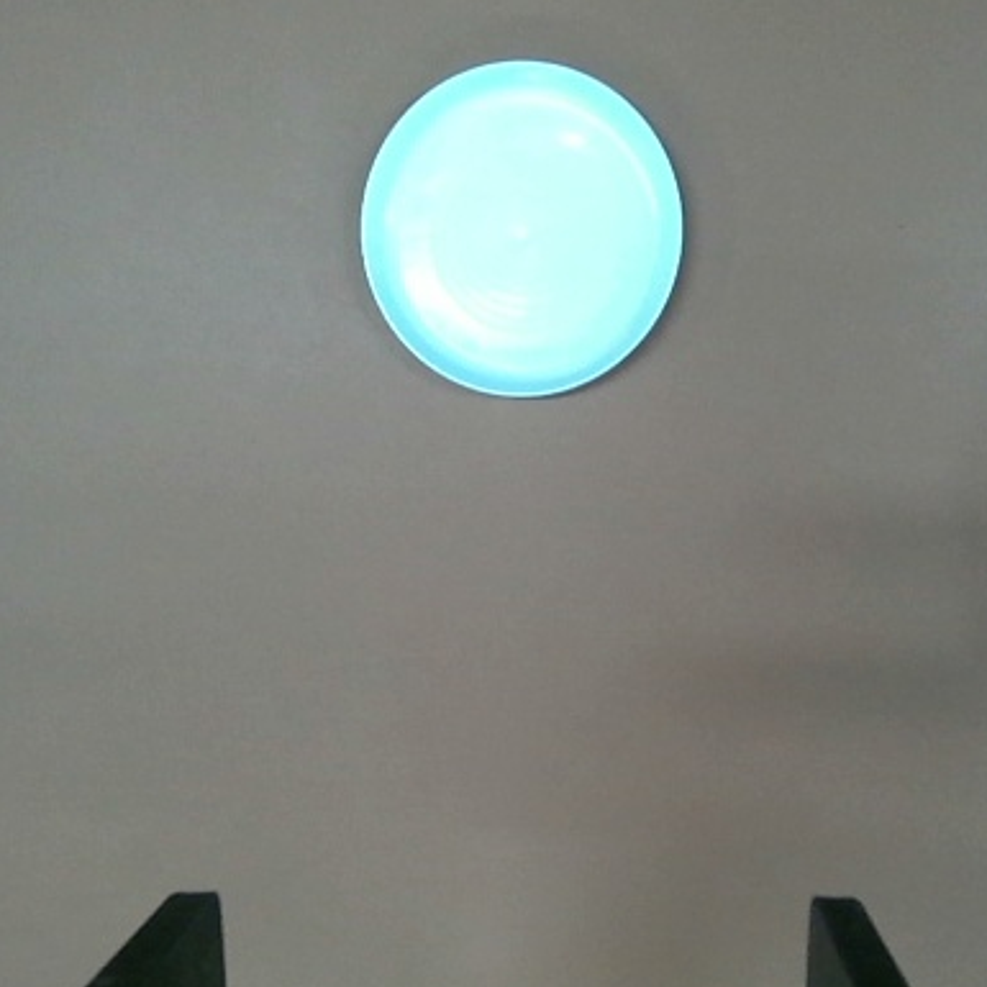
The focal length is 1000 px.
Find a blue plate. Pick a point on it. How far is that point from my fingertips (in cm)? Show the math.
Where the fingertips would meet: pixel (514, 953), depth ≈ 16.4 cm
Blue plate: pixel (521, 226), depth ≈ 57.8 cm
Ahead = object depth - fingertip depth = 57.8 - 16.4 = 41.4 cm
Right of the fingertips ≈ -2.2 cm
Down from the fingertips ≈ -26.7 cm
Total distance = √(ahead² + right² + down²) = √(41.4² + (-2.2)² + (-26.7)²) = 49.3 cm
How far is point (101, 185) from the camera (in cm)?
59.1
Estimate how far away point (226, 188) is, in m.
0.59
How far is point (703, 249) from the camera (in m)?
0.58
